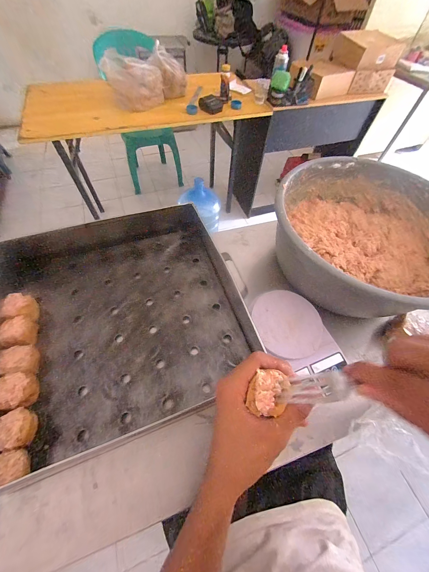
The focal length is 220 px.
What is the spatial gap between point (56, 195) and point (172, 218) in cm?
192.5

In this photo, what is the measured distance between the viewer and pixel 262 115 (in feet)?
3.725

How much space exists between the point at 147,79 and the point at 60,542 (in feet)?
4.704

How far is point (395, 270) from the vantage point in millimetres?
425

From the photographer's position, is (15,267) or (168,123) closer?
(15,267)

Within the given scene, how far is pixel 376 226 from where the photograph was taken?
0.499 metres

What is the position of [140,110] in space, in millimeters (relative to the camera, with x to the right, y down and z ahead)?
(-350, -829, 1025)

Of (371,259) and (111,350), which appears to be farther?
(371,259)

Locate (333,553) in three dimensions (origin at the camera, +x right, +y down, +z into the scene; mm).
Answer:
(195, 437, 355)

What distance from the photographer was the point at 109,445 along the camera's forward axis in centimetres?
32.7

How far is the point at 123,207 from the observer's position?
1.794 metres

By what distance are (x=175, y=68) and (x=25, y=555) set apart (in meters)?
1.557

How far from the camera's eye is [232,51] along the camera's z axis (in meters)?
1.967

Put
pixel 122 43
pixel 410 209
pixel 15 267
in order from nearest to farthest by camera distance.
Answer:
pixel 15 267, pixel 410 209, pixel 122 43

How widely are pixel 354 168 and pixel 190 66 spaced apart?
7.885 feet

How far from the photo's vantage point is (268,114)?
1.125 metres

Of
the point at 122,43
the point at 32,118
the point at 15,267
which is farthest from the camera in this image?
the point at 122,43

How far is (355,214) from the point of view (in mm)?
521

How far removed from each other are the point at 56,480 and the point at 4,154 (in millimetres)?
2780

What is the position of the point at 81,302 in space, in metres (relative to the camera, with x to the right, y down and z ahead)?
(-0.274, 0.035, 0.449)

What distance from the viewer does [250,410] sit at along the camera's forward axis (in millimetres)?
215

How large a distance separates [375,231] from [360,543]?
124.0cm

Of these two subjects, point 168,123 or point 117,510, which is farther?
point 168,123
